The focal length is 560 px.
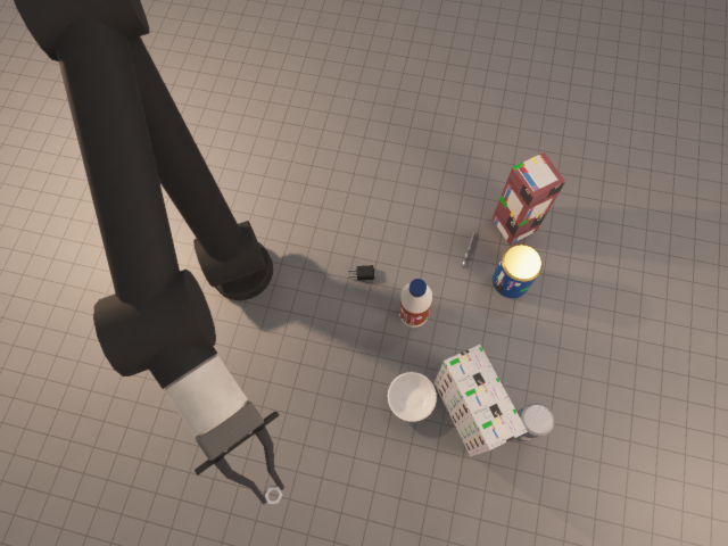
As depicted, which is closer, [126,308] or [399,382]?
[126,308]

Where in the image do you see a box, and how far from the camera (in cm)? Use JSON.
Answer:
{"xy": [478, 402], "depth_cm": 85.3}

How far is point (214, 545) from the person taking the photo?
0.992 m

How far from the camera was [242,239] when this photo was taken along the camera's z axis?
1.037 meters

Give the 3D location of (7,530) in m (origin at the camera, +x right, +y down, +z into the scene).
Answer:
(-0.643, 0.465, 1.015)

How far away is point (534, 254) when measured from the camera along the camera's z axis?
1.041 meters

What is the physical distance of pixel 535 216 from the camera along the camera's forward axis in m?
1.079

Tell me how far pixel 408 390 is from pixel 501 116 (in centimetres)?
65.7

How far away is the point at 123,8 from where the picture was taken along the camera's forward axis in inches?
23.27

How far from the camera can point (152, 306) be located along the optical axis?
24.87 inches

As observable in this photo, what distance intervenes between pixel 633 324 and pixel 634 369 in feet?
0.288

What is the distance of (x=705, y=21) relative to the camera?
4.429 ft

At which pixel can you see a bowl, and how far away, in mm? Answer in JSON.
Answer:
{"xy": [412, 396], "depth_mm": 1064}

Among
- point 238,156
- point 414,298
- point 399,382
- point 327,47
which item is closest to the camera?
point 414,298

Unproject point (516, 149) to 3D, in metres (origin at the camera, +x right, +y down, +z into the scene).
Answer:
(0.339, -0.274, 1.247)

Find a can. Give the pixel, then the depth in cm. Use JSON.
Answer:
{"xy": [516, 271], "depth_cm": 103.1}

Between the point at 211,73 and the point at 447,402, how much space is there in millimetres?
948

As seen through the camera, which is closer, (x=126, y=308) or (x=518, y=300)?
(x=126, y=308)

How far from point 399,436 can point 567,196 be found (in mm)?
615

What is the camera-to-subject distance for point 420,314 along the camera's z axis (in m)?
1.033
